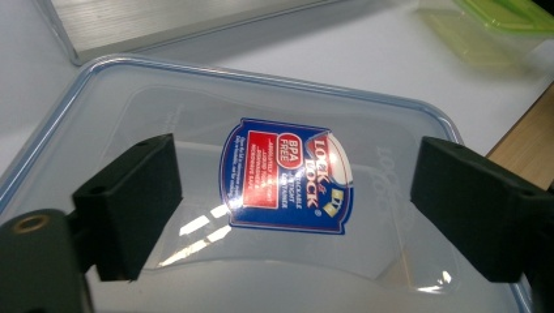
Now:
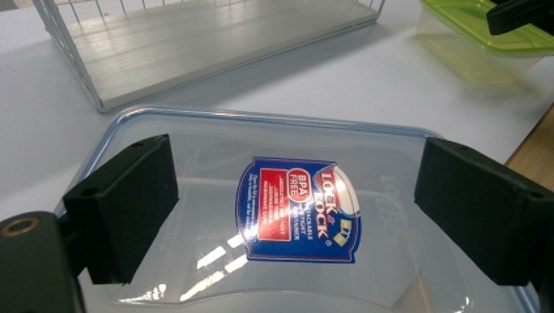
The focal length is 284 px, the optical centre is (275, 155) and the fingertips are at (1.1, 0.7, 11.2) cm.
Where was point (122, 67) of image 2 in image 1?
[100, 15]
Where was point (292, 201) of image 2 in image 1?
[281, 167]
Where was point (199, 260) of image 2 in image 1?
[180, 227]
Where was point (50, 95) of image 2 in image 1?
[13, 40]
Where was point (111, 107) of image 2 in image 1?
[86, 58]
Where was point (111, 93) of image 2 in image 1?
[87, 43]
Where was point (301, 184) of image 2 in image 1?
[292, 150]
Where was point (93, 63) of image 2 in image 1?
[66, 8]
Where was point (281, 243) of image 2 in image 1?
[268, 210]
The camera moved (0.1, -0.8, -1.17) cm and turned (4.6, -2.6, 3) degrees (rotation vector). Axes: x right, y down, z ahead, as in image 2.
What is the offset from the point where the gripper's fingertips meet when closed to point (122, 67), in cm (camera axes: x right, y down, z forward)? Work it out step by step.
Match in image 1: (100, 15)
Lens distortion: small
With the camera's turn undone = (100, 15) rotated by (-4.6, 2.6, -3) degrees = (117, 54)
Parallax in y = 54 - 67 = -13 px
Pixels from centre = 54 - 155 = -101 px
Depth = (focal length × move down - pixels from centre × move ahead) / parallax = (284 × (-0.8) - (-101) × (-1.17)) / (-13) = (-227.2 - 118.17) / (-13) = -345.37 / (-13) = 26.6 cm
Right of the camera ≈ -14.6 cm
Down from the camera ≈ -8.4 cm
From the fingertips = (right, down, depth) - fingertips = (-14.6, -8.4, 26.6) - (1.1, 0.7, 11.2) = (-15.7, -9.1, 15.4) cm
Between the fingers? no
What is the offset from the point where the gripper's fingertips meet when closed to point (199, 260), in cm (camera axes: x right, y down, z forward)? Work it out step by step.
Match in image 1: (180, 227)
Lens distortion: small
With the camera's turn undone = (180, 227) rotated by (-4.6, 2.6, -3) degrees = (197, 255)
Parallax in y = 255 - 260 = -5 px, too small to triangulate
Depth ≈ 17.2 cm
Right of the camera = (x - centre x) × depth / focal length = (199 - 275) × 17.2 / 284 = -4.6 cm
Down from the camera = (y - centre y) × depth / focal length = (260 - 155) × 17.2 / 284 = 6.4 cm
From the fingertips = (right, down, depth) - fingertips = (-4.6, 6.4, 17.2) - (1.1, 0.7, 11.2) = (-5.7, 5.7, 6.0) cm
Between the fingers? no
